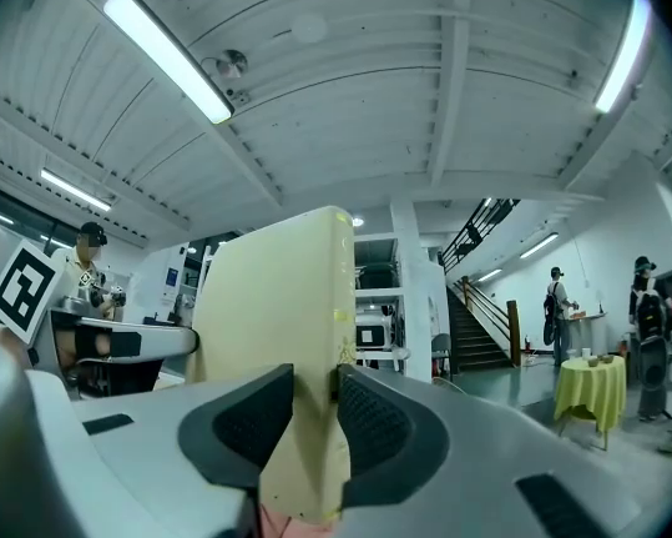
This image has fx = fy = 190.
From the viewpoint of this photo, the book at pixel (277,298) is 0.12 m away.
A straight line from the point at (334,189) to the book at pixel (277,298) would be 2.38 m long.
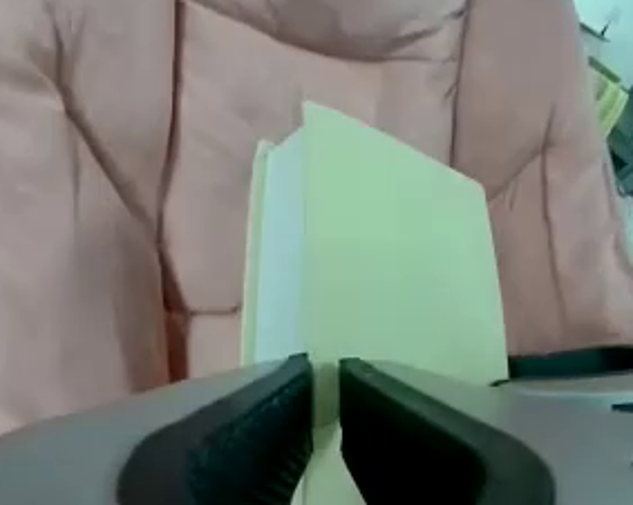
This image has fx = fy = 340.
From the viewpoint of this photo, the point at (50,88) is 0.15 m away.
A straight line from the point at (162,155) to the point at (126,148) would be 0.04 m long.
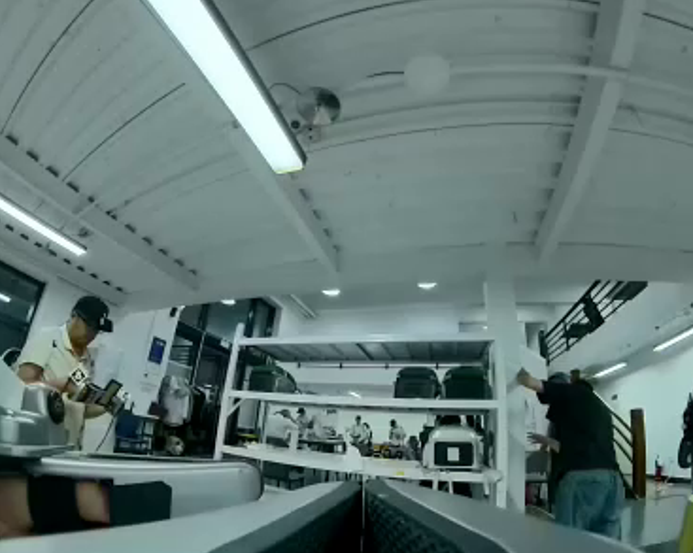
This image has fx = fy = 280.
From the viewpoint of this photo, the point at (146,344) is 4.38 m away.
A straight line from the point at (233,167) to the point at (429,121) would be 1.33 m long.
